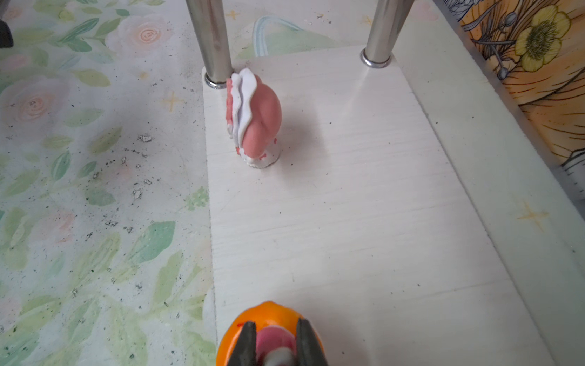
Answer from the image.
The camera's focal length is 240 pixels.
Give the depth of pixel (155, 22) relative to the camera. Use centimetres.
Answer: 37.3
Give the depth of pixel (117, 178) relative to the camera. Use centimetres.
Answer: 25.0
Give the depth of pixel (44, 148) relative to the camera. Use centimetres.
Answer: 26.2
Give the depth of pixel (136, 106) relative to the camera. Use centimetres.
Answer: 29.6
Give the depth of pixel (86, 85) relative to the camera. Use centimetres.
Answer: 30.8
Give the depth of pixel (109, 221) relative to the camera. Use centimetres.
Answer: 22.8
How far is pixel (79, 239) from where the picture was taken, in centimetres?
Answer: 21.8
